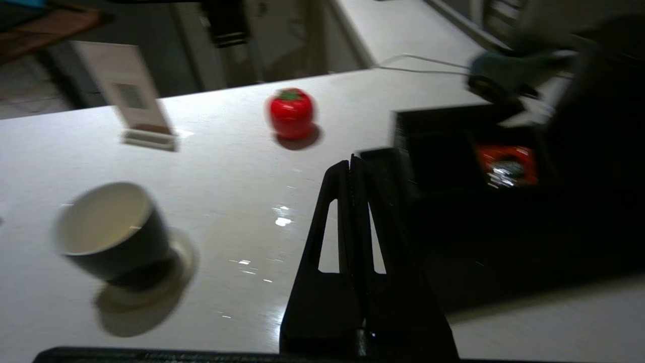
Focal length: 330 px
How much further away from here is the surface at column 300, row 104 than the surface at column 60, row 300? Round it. 5 inches
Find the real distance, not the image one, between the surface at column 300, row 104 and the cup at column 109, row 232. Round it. 11 inches
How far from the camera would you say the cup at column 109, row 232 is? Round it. 14 inches
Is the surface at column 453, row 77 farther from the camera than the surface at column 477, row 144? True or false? true
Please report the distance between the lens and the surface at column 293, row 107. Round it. 19 inches
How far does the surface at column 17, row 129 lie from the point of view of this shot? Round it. 23 inches
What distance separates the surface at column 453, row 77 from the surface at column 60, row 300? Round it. 27 inches
